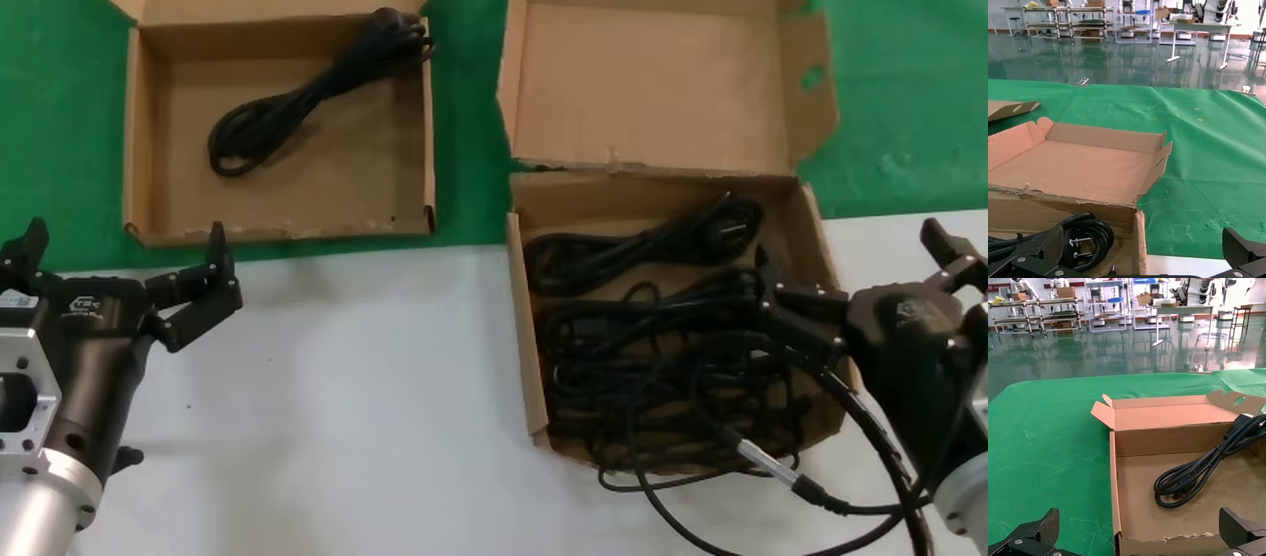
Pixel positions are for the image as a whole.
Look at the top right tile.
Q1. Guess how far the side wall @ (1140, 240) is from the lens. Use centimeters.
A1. about 21.7 centimeters

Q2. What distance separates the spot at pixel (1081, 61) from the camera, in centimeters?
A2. about 386.6 centimeters

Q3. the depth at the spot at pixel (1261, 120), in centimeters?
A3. about 51.5 centimeters

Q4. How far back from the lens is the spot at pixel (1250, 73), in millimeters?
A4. about 3197 millimeters

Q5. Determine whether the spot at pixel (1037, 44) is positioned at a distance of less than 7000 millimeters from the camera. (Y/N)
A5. Y

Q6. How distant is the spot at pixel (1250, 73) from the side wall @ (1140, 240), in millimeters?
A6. about 3622 millimeters

